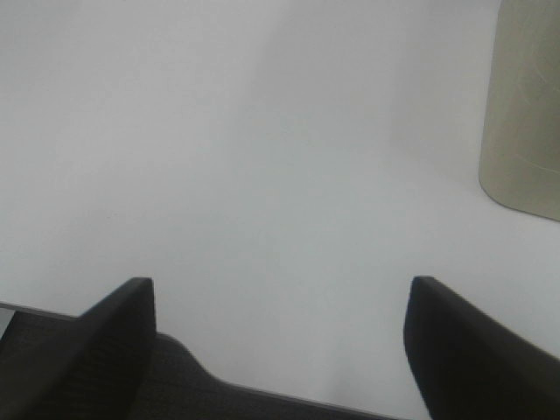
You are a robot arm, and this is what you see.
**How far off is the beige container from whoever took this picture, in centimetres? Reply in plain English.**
Around 31.6cm.

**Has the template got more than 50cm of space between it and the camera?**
I can't tell, because I don't see any template.

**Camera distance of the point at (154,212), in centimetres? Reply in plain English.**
Maybe 39.1cm.

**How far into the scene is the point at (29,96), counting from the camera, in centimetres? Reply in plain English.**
Close to 47.0cm.

